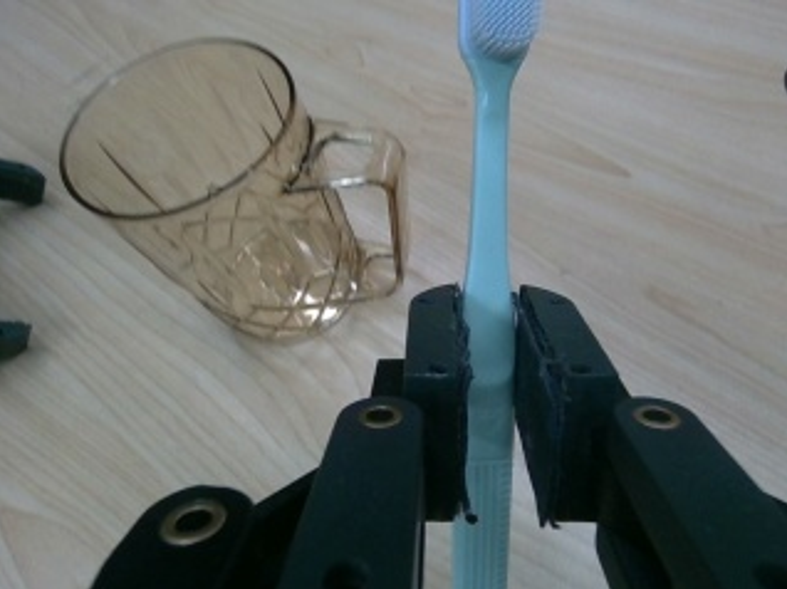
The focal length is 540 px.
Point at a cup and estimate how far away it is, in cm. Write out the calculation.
Location: (201, 159)
Edges: (101, 87), (395, 287)
Size in the image = √((395 - 101)² + (287 - 87)²) = 356 px
True size ≈ 13.1 cm
Distance = focal length × true size / size in the image = 540 × 13.1 / 356 = 19.9 cm
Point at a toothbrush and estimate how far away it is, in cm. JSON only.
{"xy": [491, 347], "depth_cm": 9.5}
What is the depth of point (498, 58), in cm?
9.2
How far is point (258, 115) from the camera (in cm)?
21.0
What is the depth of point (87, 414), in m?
0.237
